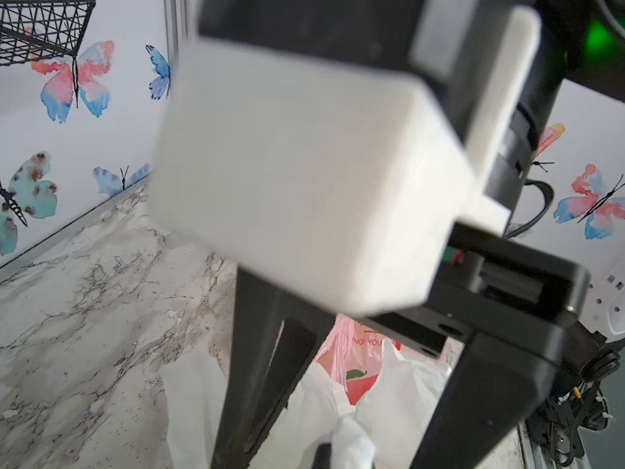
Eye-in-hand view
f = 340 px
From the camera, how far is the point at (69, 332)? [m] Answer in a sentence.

In this image, the depth of the point at (69, 332) is roughly 0.432 m.

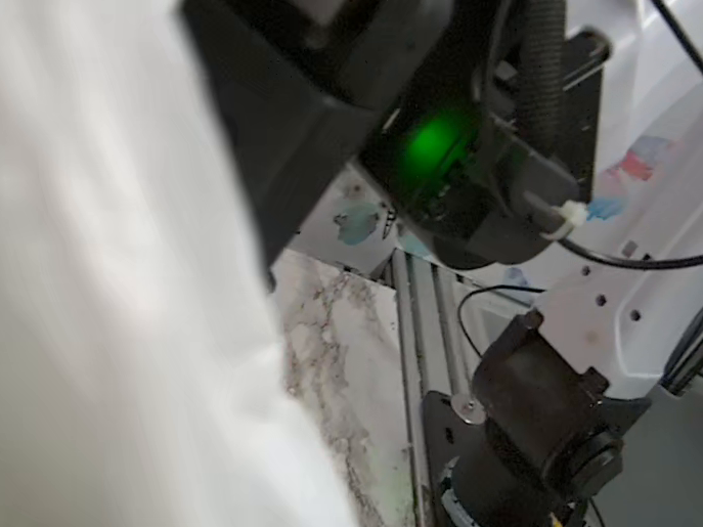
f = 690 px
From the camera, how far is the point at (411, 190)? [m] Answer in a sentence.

In this image, the depth of the point at (411, 190) is roughly 0.186 m.

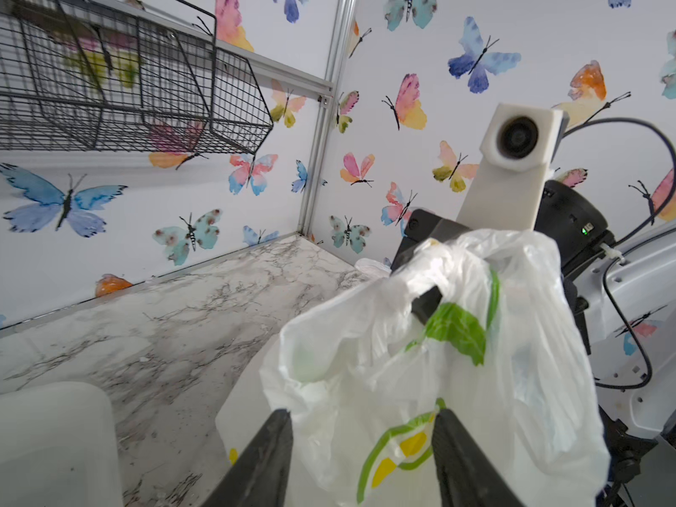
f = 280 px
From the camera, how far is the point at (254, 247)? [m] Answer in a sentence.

In this image, the depth of the point at (254, 247) is roughly 0.789 m.

